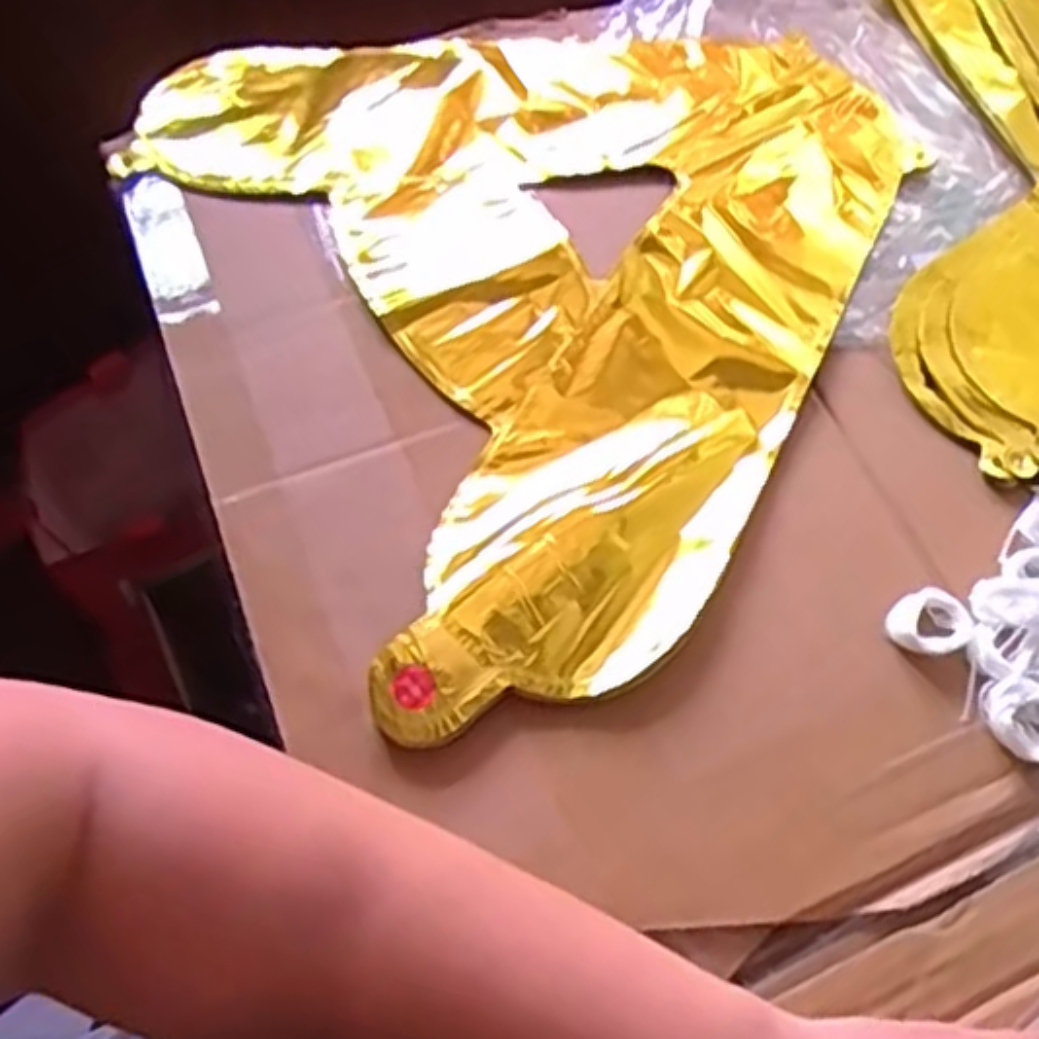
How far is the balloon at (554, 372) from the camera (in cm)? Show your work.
Edges: (107, 160), (926, 160)
Actual size ≈ 38.0 cm
Size in the image = 926 - 107 = 819 px
Focal length ≈ 1140 px
Depth = focal length × actual size / size in the image = 1140 × 38.0 / 819 = 52.9 cm
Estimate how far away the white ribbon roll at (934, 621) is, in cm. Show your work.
Edges: (883, 622), (974, 622)
Actual size ≈ 3.4 cm
Size in the image = 974 - 883 = 91 px
Depth = focal length × actual size / size in the image = 1140 × 3.4 / 91 = 42.6 cm
